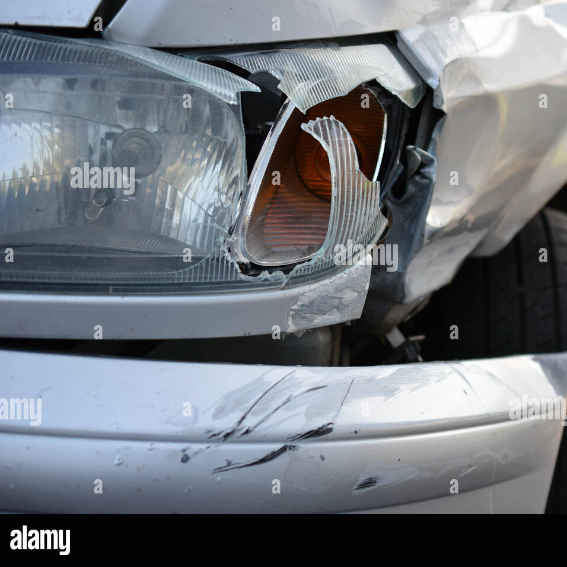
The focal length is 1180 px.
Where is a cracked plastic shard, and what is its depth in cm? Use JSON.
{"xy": [330, 70], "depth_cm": 100.8}
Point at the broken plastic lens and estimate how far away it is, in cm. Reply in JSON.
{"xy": [312, 180], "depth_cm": 104.3}
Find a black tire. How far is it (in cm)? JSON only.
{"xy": [536, 325], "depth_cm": 138.8}
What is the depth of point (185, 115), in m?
0.996
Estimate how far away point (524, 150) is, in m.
1.200
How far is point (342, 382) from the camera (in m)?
1.013
